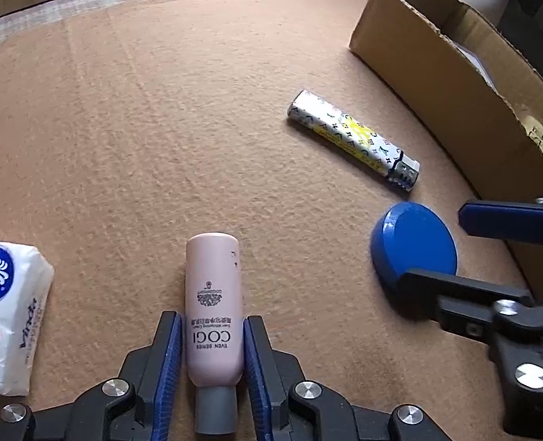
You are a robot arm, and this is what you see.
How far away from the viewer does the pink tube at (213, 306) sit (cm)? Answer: Approximately 11.1 cm.
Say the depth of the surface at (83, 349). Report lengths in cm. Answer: Its depth is about 10.8 cm.
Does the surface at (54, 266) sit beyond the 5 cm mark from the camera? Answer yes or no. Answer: yes
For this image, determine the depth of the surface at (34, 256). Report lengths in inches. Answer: Its depth is about 3.8 in.
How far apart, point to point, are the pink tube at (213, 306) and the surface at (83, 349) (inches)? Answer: Looks like 2.2 in.
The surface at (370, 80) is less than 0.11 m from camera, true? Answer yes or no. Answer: no
